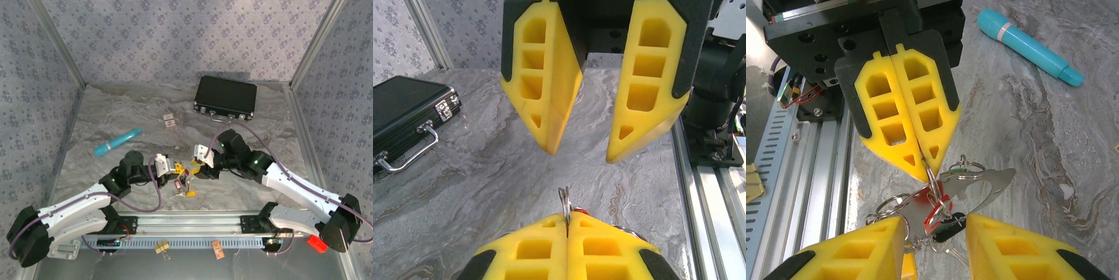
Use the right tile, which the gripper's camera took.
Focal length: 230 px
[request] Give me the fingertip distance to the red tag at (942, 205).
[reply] 0.025 meters
